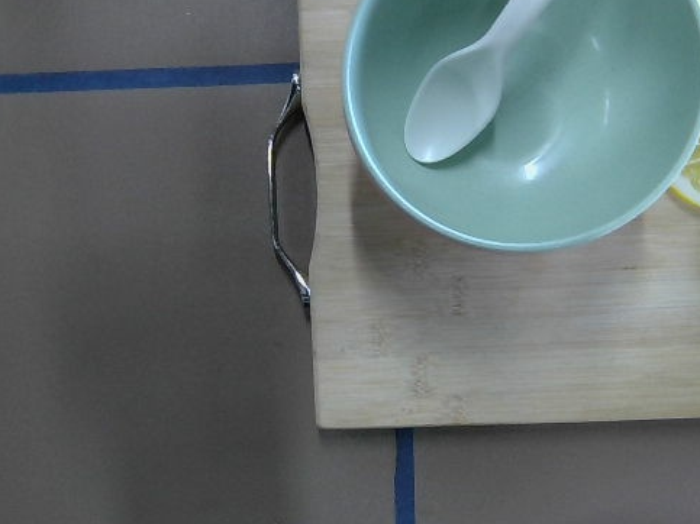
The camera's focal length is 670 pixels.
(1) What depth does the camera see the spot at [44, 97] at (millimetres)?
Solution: 342 millimetres
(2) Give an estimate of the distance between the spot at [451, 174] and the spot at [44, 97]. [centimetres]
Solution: 21.2 centimetres
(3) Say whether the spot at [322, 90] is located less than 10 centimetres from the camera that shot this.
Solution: no
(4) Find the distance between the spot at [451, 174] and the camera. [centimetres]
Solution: 30.0 centimetres
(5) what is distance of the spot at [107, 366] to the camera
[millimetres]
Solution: 341 millimetres
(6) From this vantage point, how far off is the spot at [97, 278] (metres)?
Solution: 0.341 metres
